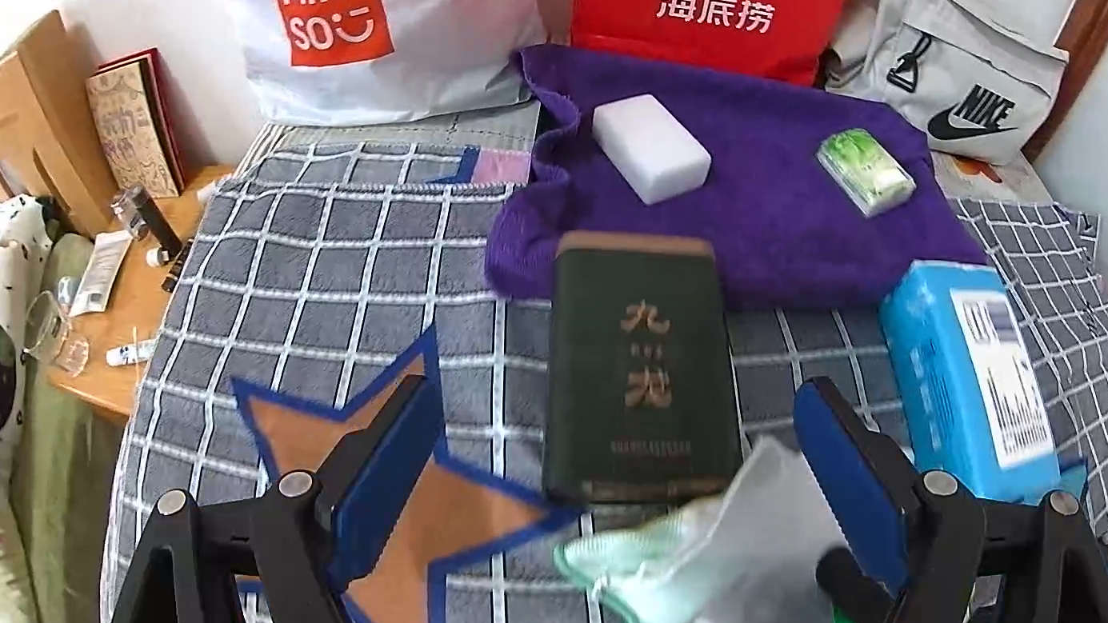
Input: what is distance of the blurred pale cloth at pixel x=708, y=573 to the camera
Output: 16.7cm
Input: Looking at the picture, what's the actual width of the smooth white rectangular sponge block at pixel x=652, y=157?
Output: 5.6cm
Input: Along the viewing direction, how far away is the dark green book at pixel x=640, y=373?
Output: 19.5cm
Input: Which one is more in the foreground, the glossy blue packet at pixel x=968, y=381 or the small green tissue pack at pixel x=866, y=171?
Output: the glossy blue packet
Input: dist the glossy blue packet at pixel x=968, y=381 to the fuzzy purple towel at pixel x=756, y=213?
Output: 18.8cm
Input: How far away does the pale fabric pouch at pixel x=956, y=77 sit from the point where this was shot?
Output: 38.3cm
